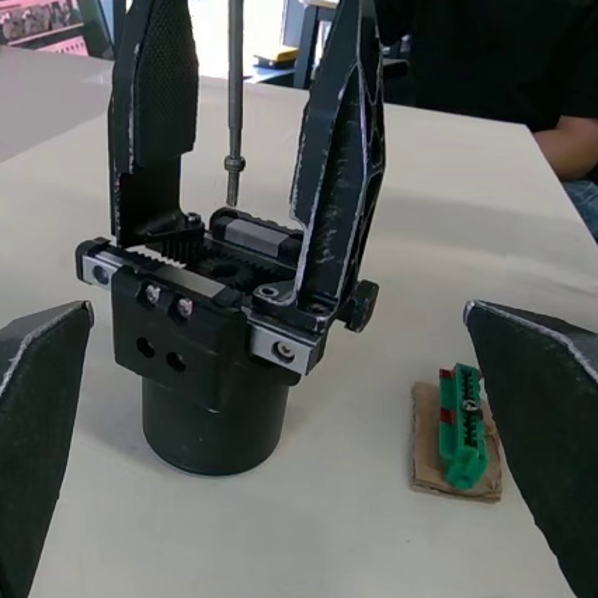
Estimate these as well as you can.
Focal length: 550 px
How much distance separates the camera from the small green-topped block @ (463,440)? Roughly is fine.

Around 17 cm.

